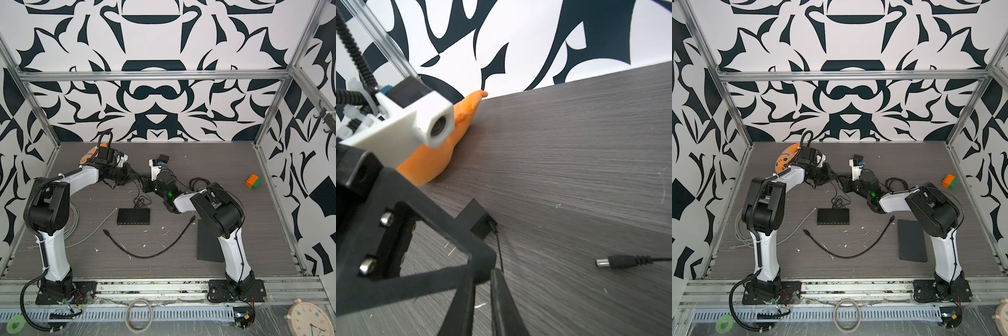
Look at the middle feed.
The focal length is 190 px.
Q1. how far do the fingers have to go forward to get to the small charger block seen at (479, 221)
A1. about 10.1 cm

